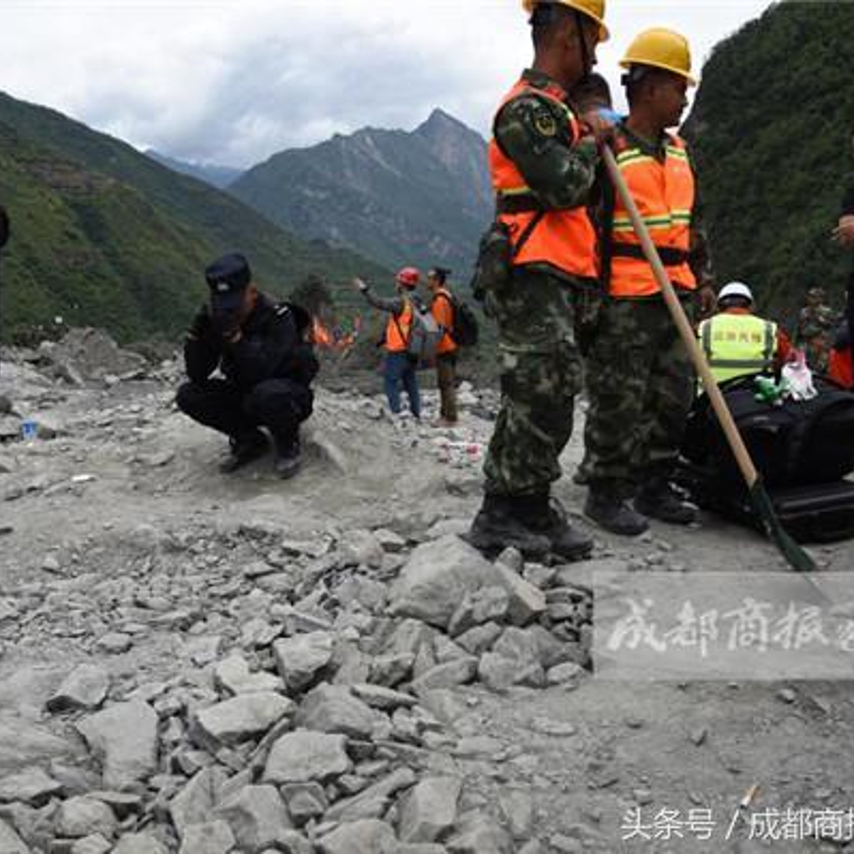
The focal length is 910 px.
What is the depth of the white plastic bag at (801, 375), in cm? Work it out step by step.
Edges: (793, 350), (804, 400)
Actual span ≈ 24.5 cm
Apparent span = √((804 − 793)² + (400 − 350)²) = 51 px
Distance from the camera = focal length × actual span / apparent span = 910 × 24.5 / 51 = 437.2 cm
